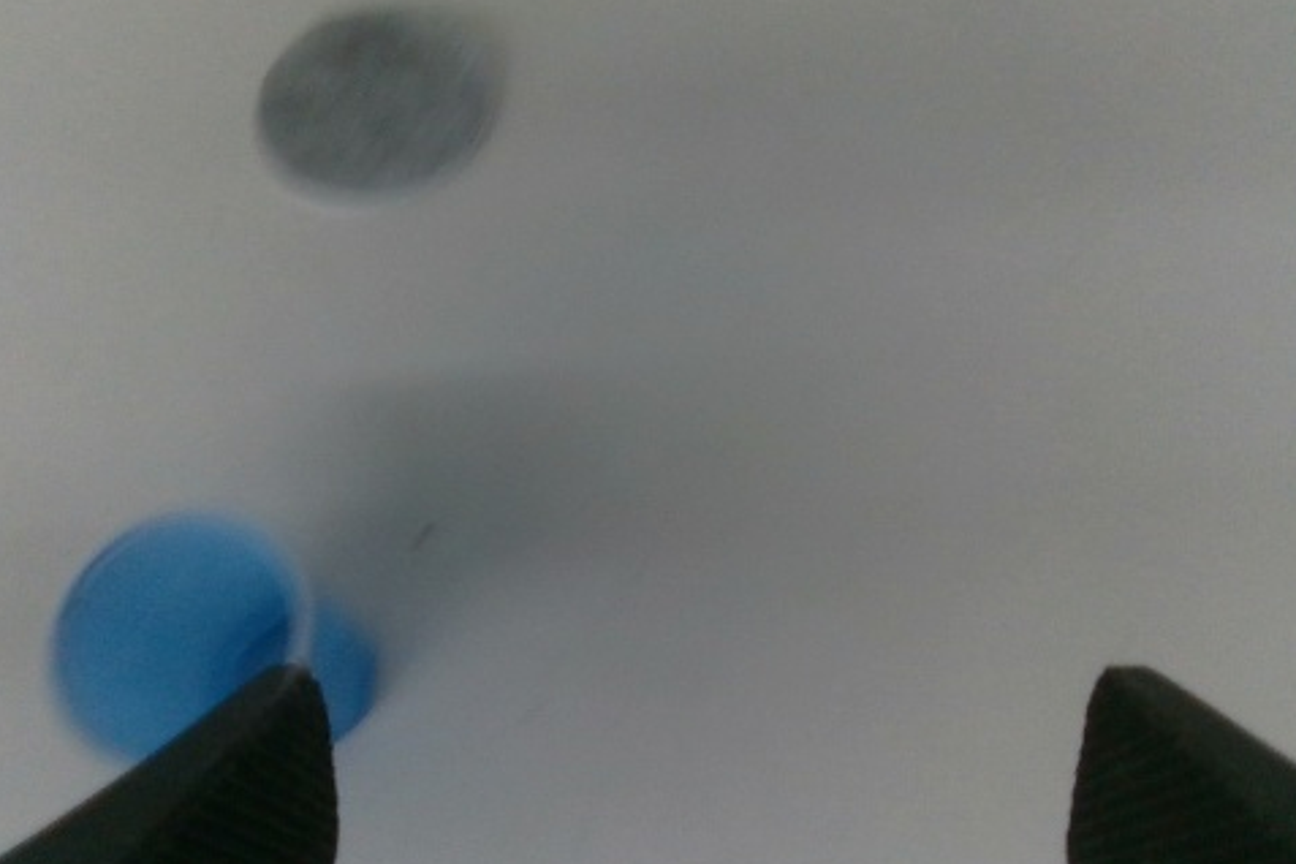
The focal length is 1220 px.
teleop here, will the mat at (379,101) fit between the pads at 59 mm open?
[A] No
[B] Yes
[A] No
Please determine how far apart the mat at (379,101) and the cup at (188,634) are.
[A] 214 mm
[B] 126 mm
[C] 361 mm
[A] 214 mm
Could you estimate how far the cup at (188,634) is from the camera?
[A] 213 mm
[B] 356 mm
[B] 356 mm
